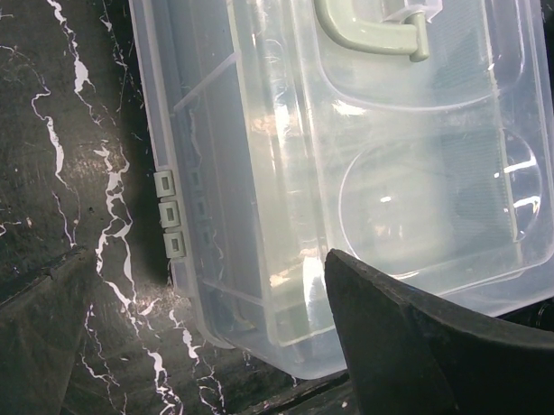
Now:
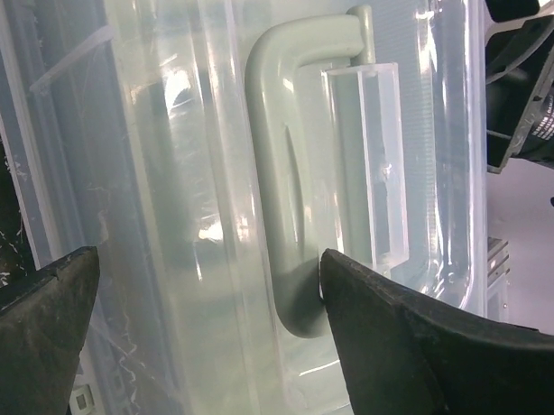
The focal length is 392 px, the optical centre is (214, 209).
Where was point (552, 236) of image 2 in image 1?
out of view
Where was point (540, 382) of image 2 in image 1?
on the gripper
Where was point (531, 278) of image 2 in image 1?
out of view
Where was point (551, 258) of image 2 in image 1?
out of view
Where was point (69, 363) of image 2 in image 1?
on the gripper
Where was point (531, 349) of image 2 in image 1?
on the gripper
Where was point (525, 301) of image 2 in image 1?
out of view
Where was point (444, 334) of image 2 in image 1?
on the gripper
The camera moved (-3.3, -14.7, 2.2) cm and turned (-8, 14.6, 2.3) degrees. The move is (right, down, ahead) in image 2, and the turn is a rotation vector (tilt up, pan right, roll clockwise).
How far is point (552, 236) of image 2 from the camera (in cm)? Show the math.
Match in image 1: out of view, so can't triangulate
Estimated depth ≈ 66.9 cm
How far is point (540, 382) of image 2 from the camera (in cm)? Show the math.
Match in image 1: it moves with the camera, so can't triangulate
Estimated depth ≈ 5.0 cm
